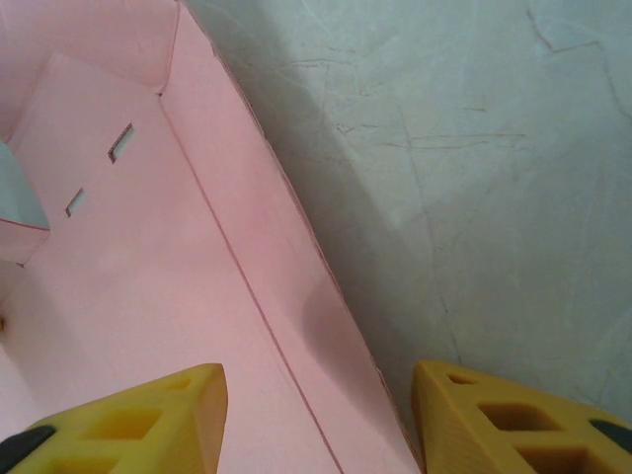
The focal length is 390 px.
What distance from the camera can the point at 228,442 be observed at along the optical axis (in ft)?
0.457

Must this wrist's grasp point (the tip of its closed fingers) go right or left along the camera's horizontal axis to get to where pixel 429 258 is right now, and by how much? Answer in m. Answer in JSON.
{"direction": "right", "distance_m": 0.026}

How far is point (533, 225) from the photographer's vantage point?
3.13 inches

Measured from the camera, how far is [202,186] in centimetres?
12.3

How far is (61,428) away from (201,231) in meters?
0.072

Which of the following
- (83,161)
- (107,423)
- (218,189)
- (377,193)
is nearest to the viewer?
(107,423)

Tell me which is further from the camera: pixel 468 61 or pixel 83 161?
pixel 83 161

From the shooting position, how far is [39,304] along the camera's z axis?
0.201 m

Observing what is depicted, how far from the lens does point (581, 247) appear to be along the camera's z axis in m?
0.076

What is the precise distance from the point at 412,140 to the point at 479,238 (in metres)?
0.027

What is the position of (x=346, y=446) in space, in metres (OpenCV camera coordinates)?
(0.010, 0.060, 0.112)

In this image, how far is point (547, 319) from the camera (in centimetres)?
8.1

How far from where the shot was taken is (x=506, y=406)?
70 millimetres

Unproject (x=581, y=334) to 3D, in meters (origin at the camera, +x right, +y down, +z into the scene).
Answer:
(0.055, 0.020, 0.078)

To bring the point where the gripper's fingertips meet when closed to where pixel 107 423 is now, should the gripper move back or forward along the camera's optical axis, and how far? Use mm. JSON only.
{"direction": "back", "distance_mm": 24}

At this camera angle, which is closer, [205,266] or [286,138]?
[286,138]

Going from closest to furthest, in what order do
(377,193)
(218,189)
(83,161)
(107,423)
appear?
1. (107,423)
2. (377,193)
3. (218,189)
4. (83,161)

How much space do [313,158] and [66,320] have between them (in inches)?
6.24

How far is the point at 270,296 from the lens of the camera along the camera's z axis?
116 millimetres

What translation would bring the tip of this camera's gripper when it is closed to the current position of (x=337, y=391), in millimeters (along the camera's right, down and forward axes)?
(6, 8, 16)

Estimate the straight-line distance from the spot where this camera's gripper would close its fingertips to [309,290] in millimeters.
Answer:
25

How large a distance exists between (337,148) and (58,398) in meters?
0.212

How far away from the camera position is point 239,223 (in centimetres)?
11.8

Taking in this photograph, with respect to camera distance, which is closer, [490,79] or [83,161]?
[490,79]

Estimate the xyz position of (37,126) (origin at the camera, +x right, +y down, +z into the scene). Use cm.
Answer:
(-12.2, -5.0, 17.1)
